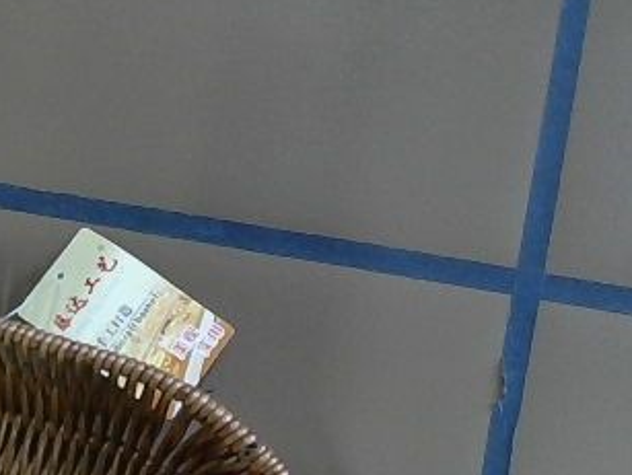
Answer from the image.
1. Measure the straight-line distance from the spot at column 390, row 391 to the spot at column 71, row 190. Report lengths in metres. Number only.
0.144
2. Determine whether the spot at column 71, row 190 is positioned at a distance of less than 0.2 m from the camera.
No
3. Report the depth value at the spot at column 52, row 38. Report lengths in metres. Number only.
0.372
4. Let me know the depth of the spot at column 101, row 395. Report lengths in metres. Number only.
0.328
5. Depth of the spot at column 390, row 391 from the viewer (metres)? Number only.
0.352
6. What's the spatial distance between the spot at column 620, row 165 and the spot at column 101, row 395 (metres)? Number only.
0.206
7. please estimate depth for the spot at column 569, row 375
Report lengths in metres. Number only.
0.350
